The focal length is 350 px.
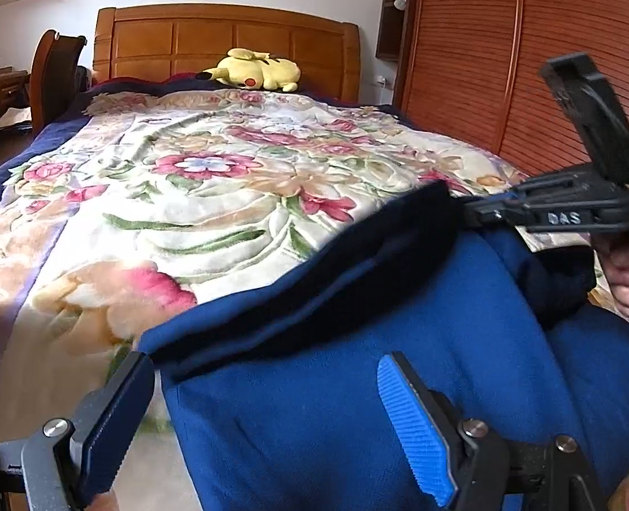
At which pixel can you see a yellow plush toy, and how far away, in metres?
(255, 69), 1.435 metres

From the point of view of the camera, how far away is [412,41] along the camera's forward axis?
1501mm

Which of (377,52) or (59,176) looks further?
(377,52)

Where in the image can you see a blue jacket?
[331, 399]

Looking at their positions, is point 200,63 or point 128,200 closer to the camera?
point 128,200

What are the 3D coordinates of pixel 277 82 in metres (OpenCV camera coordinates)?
(-0.152, -0.812, 1.484)

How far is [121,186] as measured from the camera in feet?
1.56

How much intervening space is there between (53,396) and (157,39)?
177.2 cm

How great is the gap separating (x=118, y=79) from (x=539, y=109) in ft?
5.74

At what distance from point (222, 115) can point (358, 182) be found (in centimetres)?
73.4

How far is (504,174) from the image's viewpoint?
33.19 inches

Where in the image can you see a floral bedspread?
(190, 207)

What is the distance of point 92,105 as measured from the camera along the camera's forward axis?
3.525ft

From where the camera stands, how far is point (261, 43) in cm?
157.3

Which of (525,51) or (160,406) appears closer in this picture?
(160,406)

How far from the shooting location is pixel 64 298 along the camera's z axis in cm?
24.9

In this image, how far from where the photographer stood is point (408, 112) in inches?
64.61

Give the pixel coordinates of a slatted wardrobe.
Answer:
(529, 31)

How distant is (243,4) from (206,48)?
0.36 meters

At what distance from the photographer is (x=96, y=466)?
54 mm

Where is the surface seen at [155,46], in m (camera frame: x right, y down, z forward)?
(-0.744, -1.057, 1.368)
